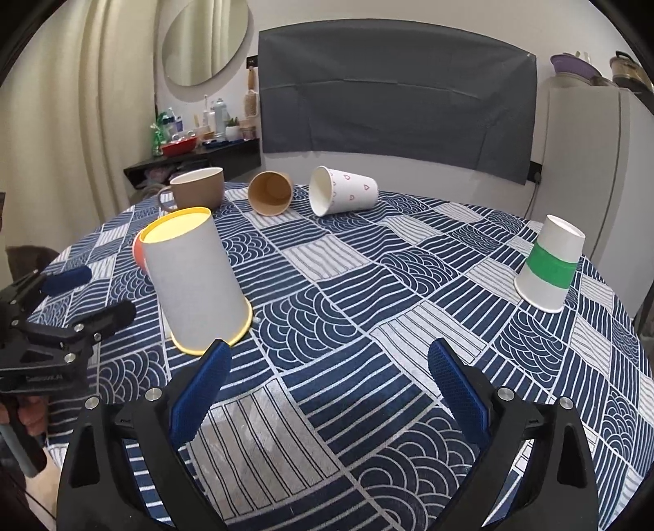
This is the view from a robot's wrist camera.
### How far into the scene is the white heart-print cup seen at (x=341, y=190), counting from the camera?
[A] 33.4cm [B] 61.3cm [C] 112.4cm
[A] 33.4cm

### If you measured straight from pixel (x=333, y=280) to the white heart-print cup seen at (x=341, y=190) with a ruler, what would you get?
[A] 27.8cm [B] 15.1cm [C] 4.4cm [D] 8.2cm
[B] 15.1cm

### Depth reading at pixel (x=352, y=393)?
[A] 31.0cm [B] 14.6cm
[B] 14.6cm

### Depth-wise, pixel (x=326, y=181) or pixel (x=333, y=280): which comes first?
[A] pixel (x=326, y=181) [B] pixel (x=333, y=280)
[B] pixel (x=333, y=280)

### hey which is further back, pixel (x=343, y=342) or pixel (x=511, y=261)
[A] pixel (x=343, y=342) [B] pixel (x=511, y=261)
[B] pixel (x=511, y=261)

